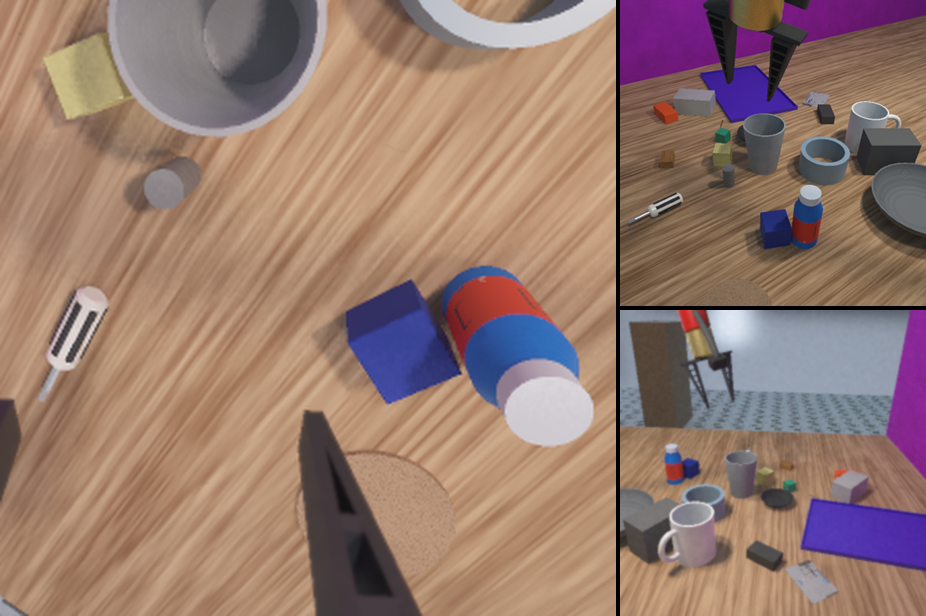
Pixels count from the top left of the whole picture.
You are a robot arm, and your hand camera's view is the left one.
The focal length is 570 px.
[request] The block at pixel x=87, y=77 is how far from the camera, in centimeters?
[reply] Around 25.4 cm.
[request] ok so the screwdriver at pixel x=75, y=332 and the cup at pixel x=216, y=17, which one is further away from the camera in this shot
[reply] The more distant is the screwdriver.
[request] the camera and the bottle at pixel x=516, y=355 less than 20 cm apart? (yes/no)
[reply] no
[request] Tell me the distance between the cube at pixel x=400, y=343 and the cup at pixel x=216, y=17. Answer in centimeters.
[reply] About 18.9 cm, straight-line.
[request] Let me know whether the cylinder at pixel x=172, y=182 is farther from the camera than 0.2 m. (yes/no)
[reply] yes
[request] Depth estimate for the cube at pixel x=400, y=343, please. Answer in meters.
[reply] 0.300 m.
